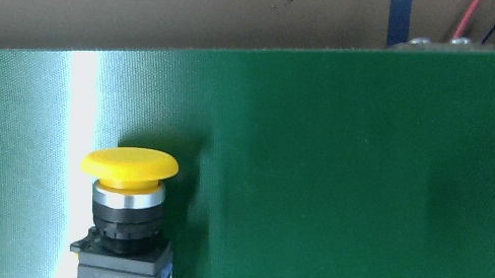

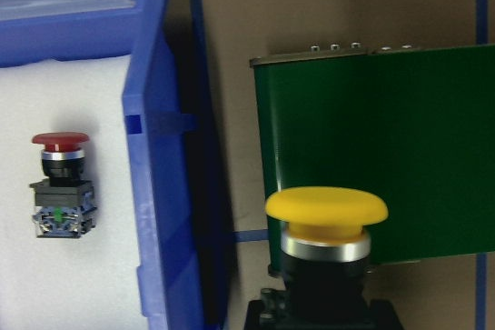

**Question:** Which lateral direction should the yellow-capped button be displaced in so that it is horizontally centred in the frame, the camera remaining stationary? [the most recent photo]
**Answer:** left

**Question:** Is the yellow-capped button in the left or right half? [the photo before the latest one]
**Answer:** left

